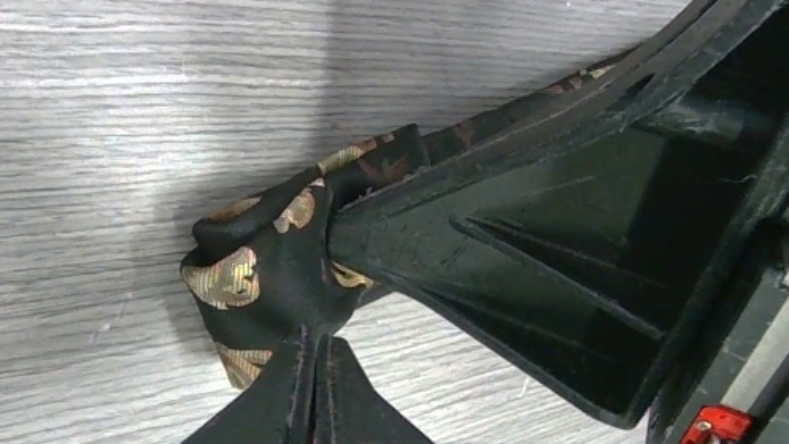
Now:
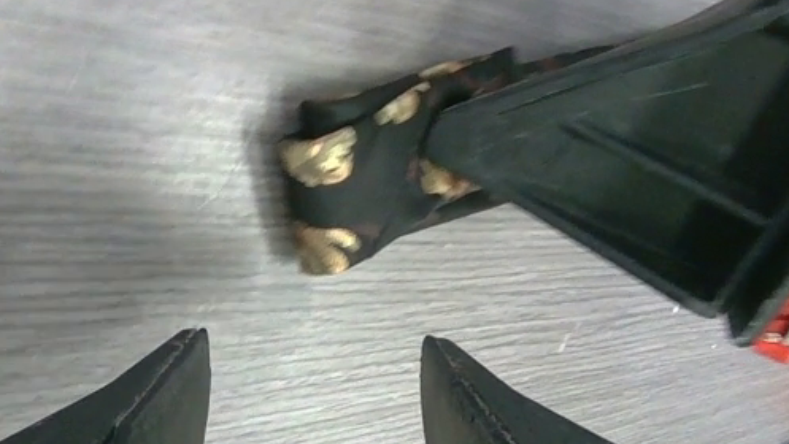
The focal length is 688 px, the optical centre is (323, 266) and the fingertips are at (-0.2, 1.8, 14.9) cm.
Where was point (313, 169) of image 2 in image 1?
[220, 293]
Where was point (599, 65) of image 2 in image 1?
[474, 167]
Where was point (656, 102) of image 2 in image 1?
[544, 196]
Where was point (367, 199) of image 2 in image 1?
[282, 310]
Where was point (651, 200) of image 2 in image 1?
[555, 297]
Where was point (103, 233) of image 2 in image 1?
out of view
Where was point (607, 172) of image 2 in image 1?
[506, 269]
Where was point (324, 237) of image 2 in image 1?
[247, 356]
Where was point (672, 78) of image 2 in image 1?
[552, 174]
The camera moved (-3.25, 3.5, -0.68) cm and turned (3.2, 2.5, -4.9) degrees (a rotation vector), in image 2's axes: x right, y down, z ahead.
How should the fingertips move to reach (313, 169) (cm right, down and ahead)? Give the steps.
Same point in image 1: (220, 293)
Lens distortion: small
Corrected for the turn = (220, 293) rotated by (-3.2, -2.5, 4.9) degrees = (185, 322)
Disparity in y = 322 - 169 = 153 px
Pixels from centre = 322 - 266 = 56 px
Depth = (focal length * move down - pixels from centre * move ahead) / disparity = (688 * 3.5 - 56 * (-0.68)) / 153 = (2408 - (-38.08)) / 153 = 2446.08 / 153 = 16.0 cm
Right of the camera = (x - centre x) * depth / focal length = (313 - 323) * 16.0 / 688 = -0.2 cm
Down from the camera = (y - centre y) * depth / focal length = (169 - 266) * 16.0 / 688 = -2.3 cm
Offset = (right, down, depth) - fingertips = (-0.2, -2.3, 16.0) - (-0.2, 1.8, 14.9) = (0.0, -4.1, 1.1) cm
Would closing now pinch that exact spot? no
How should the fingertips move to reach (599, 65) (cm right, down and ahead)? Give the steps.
Same point in image 1: (474, 167)
Lens distortion: small
Corrected for the turn = (474, 167) rotated by (-3.2, -2.5, 4.9) degrees = (448, 218)
Disparity in y = 218 - 65 = 153 px
Pixels from centre = 218 - 266 = -48 px
Depth = (focal length * move down - pixels from centre * move ahead) / disparity = (688 * 3.5 - (-48) * (-0.68)) / 153 = (2408 - 32.64) / 153 = 2375.36 / 153 = 15.5 cm
Right of the camera = (x - centre x) * depth / focal length = (599 - 323) * 15.5 / 688 = 6.2 cm
Down from the camera = (y - centre y) * depth / focal length = (65 - 266) * 15.5 / 688 = -4.5 cm
Offset = (right, down, depth) - fingertips = (6.2, -4.5, 15.5) - (-0.2, 1.8, 14.9) = (6.4, -6.3, 0.6) cm
Would closing now pinch that exact spot? no
